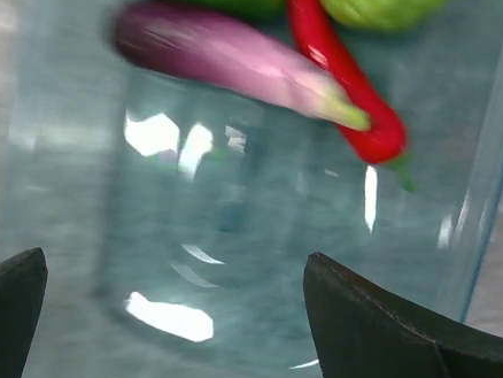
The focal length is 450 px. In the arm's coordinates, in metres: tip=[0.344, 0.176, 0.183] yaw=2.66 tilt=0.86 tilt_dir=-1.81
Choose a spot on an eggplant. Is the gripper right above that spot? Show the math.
Eggplant: pixel (171, 37)
Going straight down, the gripper lands at: (247, 223)
Error right in the picture: about -0.037 m
Error up in the picture: about 0.112 m
Picture right, in the arm's axes = (cos(yaw), sin(yaw)) = (cos(2.66), sin(2.66)) = (-0.886, 0.463)
Picture up, in the arm's axes = (-sin(yaw), cos(yaw)) = (-0.463, -0.886)
Move = error right * picture right + error up * picture up = -0.037 * (-0.886, 0.463) + 0.112 * (-0.463, -0.886) = (-0.019, -0.116) m
Target = tip + move = (0.344, 0.176) + (-0.019, -0.116) = (0.325, 0.060) m
Length of the move = sqrt((-0.019)^2 + (-0.116)^2) = 0.118 m
Lined up (within 0.02 m)? 0.118 >= 0.02, so no
